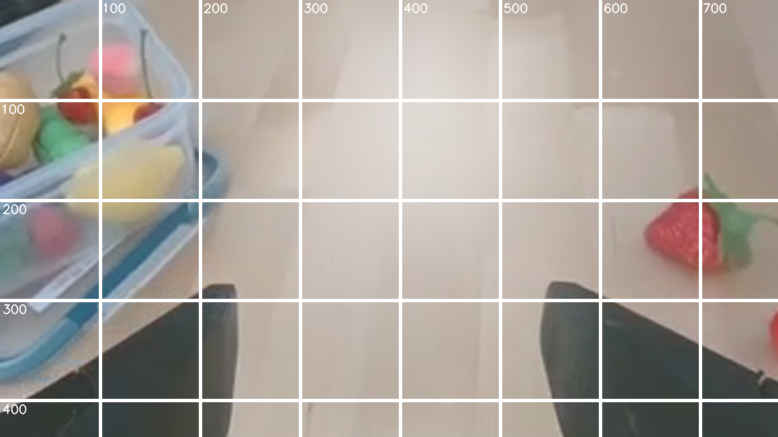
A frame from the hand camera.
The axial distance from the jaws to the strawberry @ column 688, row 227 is 17.4 centimeters.
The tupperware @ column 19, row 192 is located 24.4 centimeters from the end effector's fingertips.
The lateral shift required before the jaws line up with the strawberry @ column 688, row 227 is 14.2 centimeters to the right.
